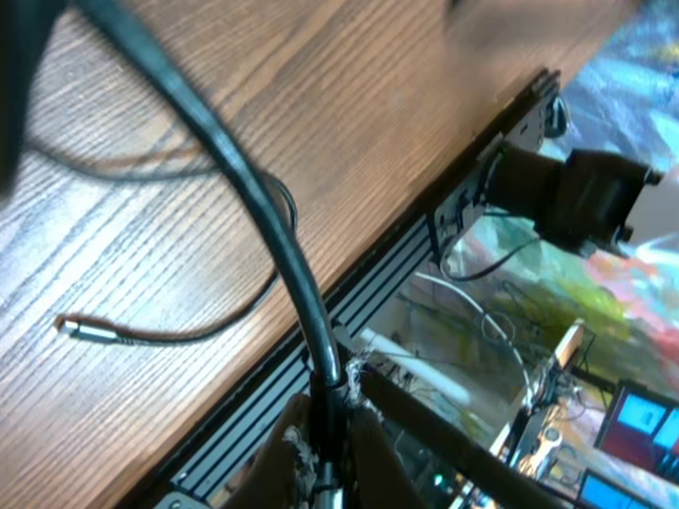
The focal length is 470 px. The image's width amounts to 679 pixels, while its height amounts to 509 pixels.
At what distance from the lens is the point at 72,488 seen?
29.4 centimetres

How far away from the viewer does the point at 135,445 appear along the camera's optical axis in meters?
0.318

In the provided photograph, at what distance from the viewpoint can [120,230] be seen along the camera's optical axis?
248mm

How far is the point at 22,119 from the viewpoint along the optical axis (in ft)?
0.641

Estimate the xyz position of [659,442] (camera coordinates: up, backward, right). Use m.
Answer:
(-0.544, -1.330, 0.927)

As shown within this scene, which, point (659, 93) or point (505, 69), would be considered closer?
point (505, 69)

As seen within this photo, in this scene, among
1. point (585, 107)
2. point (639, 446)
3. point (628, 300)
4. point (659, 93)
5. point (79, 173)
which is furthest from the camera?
point (639, 446)

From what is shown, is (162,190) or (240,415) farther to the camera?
(240,415)

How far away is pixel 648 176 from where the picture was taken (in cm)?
35.3

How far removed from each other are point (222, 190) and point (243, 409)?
6.89 inches

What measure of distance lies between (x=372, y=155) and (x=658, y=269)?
108.9 centimetres

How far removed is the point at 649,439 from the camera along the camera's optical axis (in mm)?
1334

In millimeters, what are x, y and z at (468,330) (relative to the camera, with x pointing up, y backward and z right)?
(-284, -1727, 478)

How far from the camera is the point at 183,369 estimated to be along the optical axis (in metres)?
0.321

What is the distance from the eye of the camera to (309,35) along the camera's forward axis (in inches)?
11.08

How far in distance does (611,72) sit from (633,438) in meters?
1.085

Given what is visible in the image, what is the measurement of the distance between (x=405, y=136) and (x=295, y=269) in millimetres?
331

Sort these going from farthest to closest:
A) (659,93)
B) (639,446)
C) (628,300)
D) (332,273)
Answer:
(639,446) → (628,300) → (659,93) → (332,273)

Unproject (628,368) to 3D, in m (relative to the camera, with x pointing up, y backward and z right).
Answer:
(-0.363, -1.470, 0.921)

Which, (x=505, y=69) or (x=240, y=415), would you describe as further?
(x=505, y=69)

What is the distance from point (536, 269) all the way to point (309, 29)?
1.356 metres

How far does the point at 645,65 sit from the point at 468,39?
658 millimetres

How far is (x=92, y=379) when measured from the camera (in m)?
0.272
